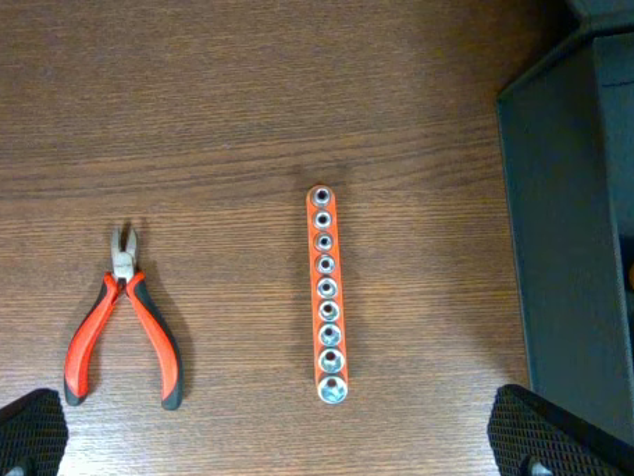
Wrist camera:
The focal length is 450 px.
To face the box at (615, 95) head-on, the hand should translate 19.0 centimeters to the right and 4.0 centimeters up.
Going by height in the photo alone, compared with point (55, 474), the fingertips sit higher.
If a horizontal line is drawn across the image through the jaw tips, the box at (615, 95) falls above it.
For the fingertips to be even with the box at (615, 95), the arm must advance 19.6 centimeters.
